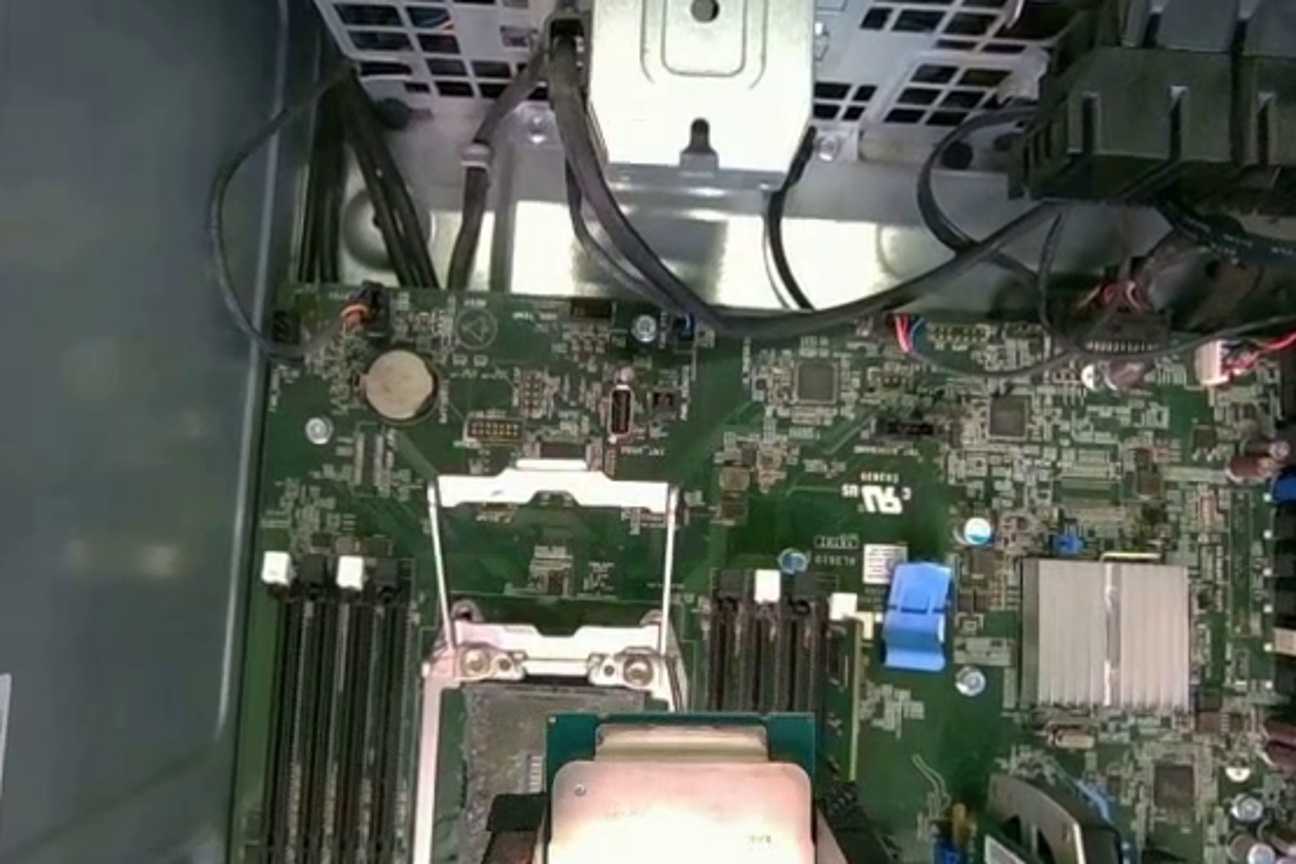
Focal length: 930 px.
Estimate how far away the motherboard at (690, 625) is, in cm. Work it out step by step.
Actual size ≈ 29.9 cm
Edges: (249, 602), (1268, 657)
Apparent size = √((1268 − 249)² + (657 − 602)²) = 1020 px
Distance from the camera = focal length × actual size / apparent size = 930 × 29.9 / 1020 = 27.3 cm
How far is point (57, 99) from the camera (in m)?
0.161
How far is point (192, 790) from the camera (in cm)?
24.3
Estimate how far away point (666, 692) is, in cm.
26.3
